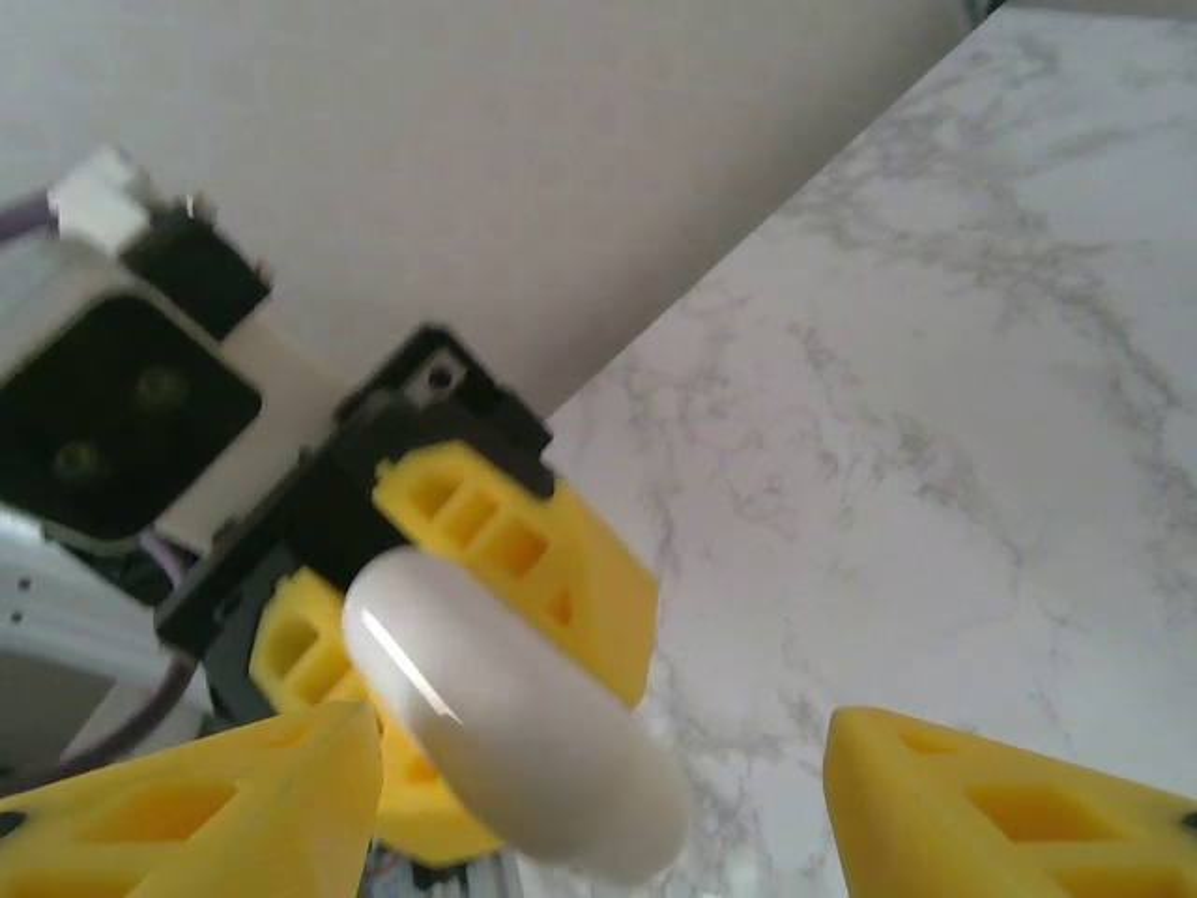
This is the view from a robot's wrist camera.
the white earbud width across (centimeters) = 2.1
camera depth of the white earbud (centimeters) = 8.7
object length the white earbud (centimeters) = 5.9
